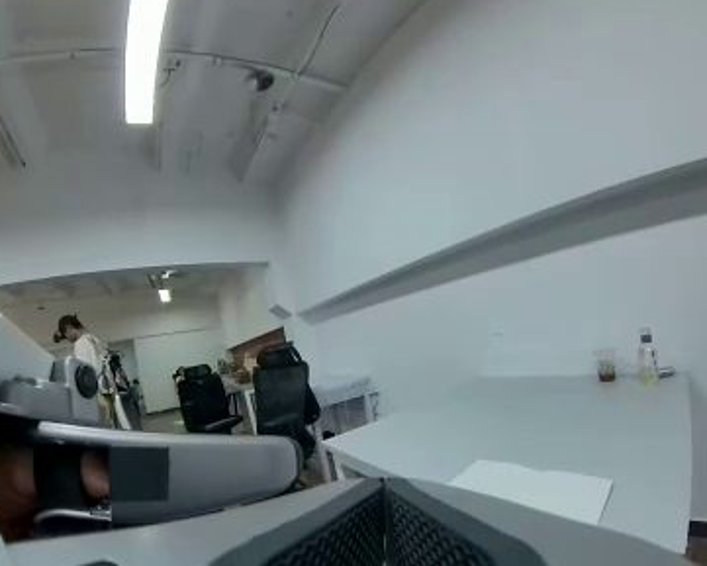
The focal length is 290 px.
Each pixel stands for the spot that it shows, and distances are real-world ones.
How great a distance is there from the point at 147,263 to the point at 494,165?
288.2cm

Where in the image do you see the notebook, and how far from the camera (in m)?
[531,490], 0.401 m

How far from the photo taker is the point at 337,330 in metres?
2.81

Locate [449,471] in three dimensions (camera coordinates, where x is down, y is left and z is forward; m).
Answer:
(0.424, -0.212, 0.566)

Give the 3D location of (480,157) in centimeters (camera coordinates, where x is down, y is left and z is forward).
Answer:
(-61.9, -59.2, 132.3)

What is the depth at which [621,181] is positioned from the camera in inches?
32.14

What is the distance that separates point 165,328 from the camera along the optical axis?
5203 millimetres

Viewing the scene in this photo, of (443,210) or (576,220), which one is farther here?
(443,210)

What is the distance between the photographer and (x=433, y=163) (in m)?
1.57

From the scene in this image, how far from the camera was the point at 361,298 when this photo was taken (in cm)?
244.8

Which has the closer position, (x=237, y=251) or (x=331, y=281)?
(x=331, y=281)

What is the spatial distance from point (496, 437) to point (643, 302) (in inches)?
32.80

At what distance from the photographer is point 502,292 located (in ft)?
4.58

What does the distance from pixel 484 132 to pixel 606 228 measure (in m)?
0.71

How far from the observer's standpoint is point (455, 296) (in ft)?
5.42

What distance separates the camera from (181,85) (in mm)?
2027

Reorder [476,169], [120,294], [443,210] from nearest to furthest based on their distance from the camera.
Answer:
[476,169] → [443,210] → [120,294]

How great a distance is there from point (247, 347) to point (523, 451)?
5286 millimetres
